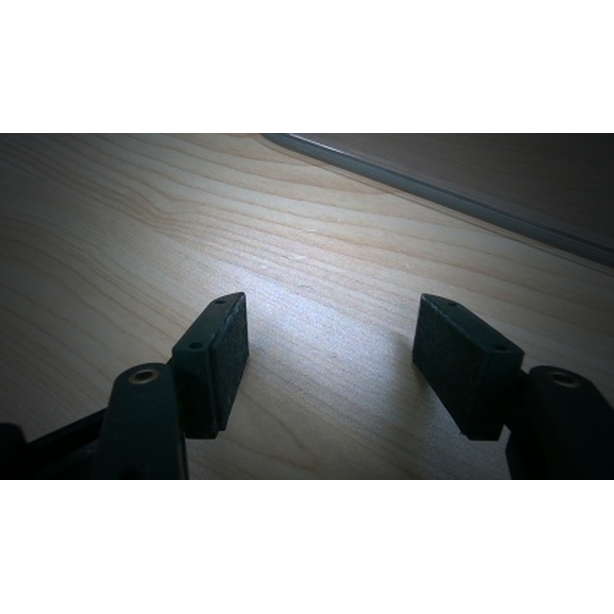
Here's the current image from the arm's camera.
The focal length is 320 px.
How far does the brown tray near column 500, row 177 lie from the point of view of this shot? roughly 14.6 cm
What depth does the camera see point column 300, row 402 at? roughly 9.8 cm
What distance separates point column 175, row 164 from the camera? roughly 15.4 cm
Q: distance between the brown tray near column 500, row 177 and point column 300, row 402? roughly 13.9 cm
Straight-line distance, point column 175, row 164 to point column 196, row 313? roughly 8.6 cm
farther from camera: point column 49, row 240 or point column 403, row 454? point column 49, row 240
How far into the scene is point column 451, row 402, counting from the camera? roughly 7.4 cm
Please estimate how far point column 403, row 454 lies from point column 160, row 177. roughly 15.5 cm
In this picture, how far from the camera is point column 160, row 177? roughly 14.9 cm
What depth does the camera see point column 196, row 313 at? roughly 11.4 cm
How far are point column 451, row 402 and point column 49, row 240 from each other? roughly 16.1 cm
